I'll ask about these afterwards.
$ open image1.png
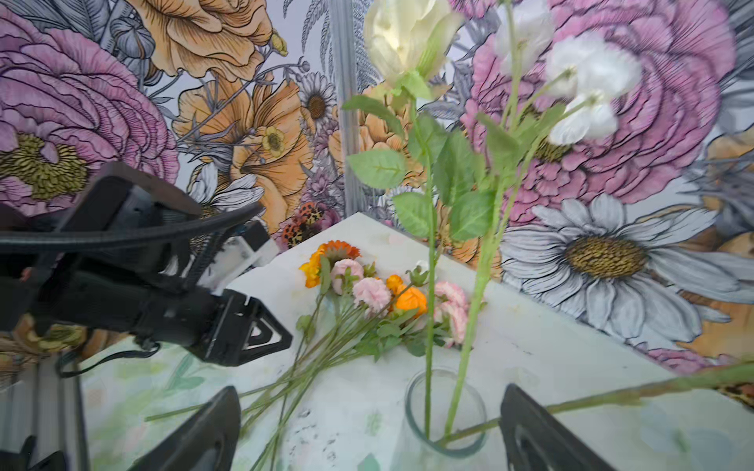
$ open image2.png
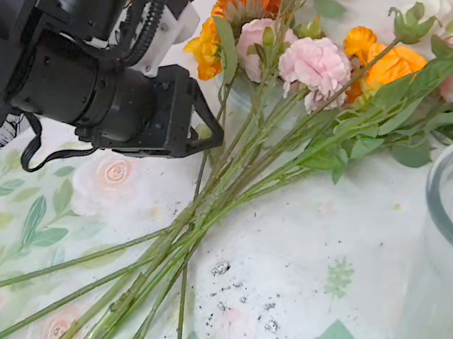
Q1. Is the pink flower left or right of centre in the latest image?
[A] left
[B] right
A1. [B]

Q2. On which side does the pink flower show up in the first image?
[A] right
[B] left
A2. [A]

